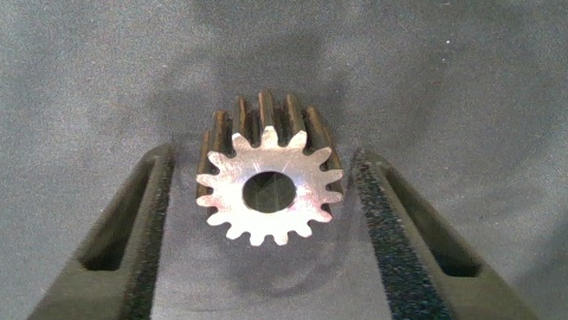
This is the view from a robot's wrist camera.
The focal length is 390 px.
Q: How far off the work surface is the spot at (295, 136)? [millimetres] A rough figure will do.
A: ~24 millimetres.
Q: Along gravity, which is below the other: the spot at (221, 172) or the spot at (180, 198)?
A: The spot at (180, 198).
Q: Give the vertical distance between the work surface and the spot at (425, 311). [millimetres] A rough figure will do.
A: ~61 millimetres.
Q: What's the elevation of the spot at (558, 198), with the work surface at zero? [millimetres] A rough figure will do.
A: ~0 millimetres.
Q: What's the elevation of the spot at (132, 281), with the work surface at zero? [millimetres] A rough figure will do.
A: ~60 millimetres.
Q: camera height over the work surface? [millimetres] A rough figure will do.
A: ~109 millimetres.
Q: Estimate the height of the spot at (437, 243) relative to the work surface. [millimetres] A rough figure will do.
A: ~43 millimetres.
